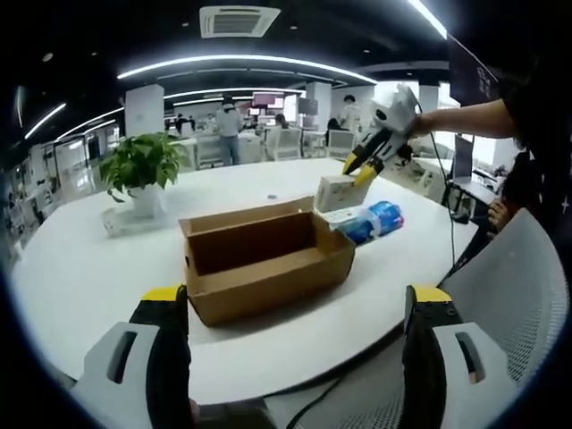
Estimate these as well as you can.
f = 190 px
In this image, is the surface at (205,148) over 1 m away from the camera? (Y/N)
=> Y
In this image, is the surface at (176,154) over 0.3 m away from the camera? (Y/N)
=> Y
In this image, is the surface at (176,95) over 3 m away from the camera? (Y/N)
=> Y
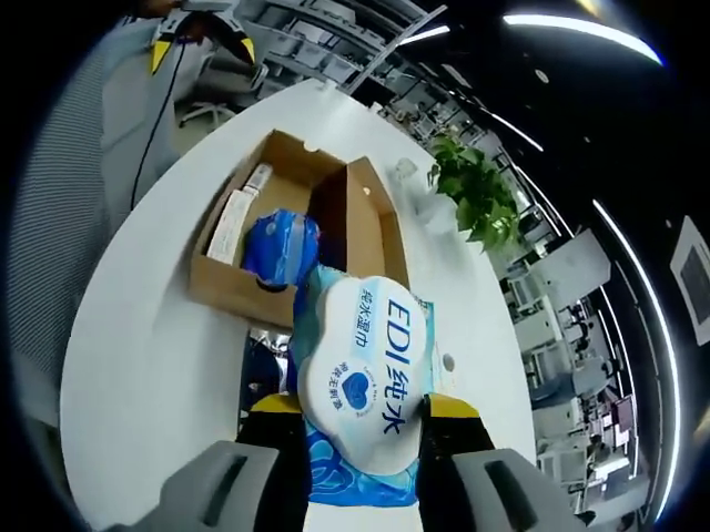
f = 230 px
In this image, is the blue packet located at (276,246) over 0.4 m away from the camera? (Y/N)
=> N
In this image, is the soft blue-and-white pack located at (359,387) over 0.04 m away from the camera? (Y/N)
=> Y
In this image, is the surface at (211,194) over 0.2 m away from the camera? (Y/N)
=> Y
